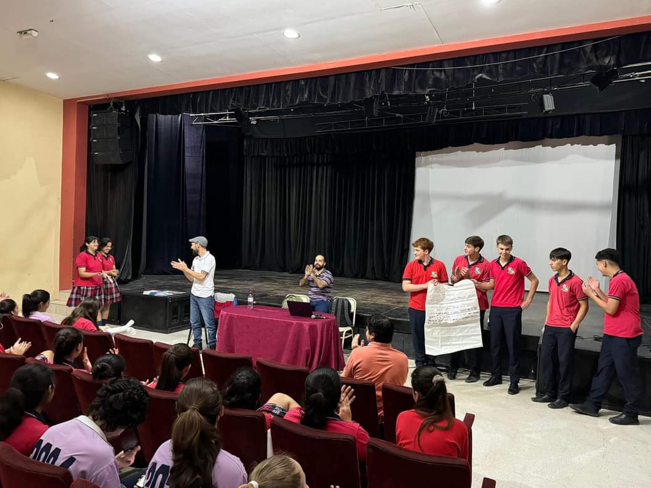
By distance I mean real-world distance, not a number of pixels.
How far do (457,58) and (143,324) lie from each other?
5.50 m

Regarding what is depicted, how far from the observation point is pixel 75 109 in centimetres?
781

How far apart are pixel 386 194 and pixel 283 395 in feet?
28.9

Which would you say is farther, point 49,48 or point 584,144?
point 584,144

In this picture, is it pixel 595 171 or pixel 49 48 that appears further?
pixel 595 171

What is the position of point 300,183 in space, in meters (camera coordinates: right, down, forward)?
(-0.62, -1.50, 12.24)

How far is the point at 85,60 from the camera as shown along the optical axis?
19.2 feet

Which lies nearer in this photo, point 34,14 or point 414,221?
point 34,14

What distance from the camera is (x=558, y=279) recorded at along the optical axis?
171 inches

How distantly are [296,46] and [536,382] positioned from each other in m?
4.11

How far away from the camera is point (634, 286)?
3.95 metres

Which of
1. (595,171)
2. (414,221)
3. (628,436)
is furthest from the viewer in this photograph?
(414,221)

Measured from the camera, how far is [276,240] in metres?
12.5

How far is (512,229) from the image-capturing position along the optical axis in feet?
30.4

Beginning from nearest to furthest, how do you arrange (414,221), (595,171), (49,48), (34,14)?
1. (34,14)
2. (49,48)
3. (595,171)
4. (414,221)

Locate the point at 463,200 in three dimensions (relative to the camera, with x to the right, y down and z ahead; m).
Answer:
(2.76, -0.87, 9.77)

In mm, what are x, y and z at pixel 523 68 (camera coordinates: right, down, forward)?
(1970, -1744, 4855)

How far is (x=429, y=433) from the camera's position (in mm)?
2024

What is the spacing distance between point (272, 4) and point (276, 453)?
3.61 m

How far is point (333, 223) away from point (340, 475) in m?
10.1

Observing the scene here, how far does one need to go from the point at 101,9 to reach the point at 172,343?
3.87 meters

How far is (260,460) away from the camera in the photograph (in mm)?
2223

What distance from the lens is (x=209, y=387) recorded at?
195 cm
